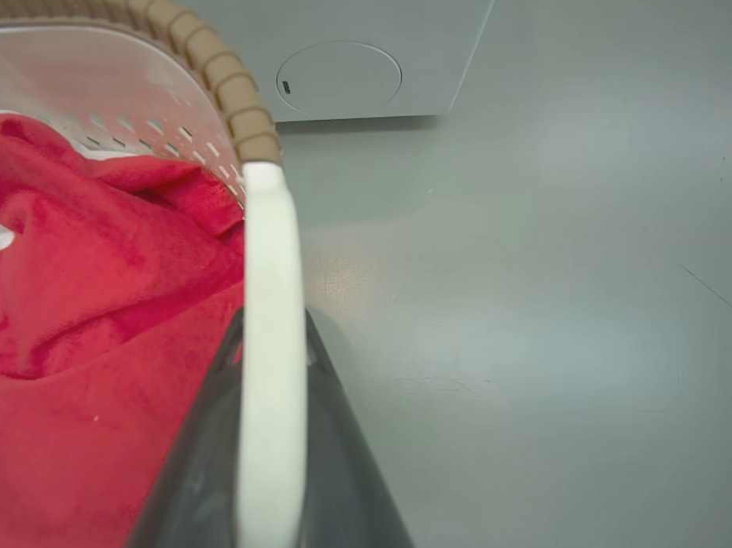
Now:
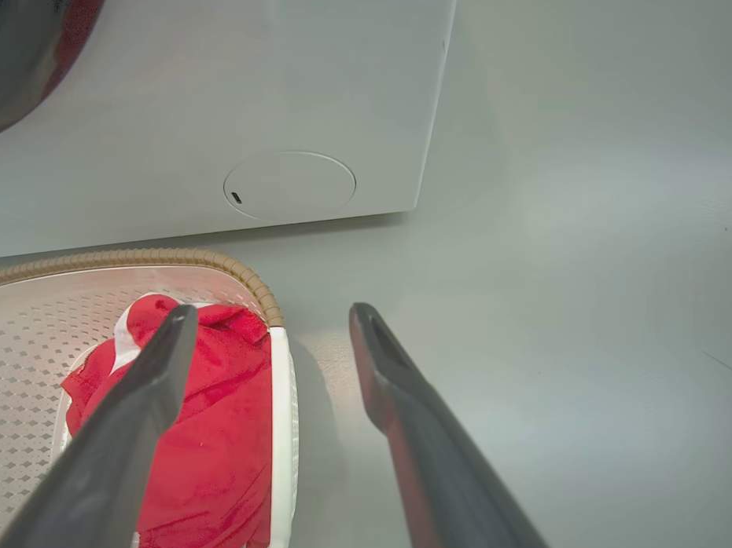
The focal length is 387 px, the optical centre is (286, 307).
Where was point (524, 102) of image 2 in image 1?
out of view
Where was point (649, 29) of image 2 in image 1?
out of view
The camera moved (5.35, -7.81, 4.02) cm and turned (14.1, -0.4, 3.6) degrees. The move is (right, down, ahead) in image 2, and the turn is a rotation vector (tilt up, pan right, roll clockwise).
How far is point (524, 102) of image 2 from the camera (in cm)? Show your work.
Same point in image 1: out of view, so can't triangulate
Estimated depth ~ 40.7 cm
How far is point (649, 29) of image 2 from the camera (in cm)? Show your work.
Same point in image 1: out of view, so can't triangulate
Estimated depth ~ 40.0 cm
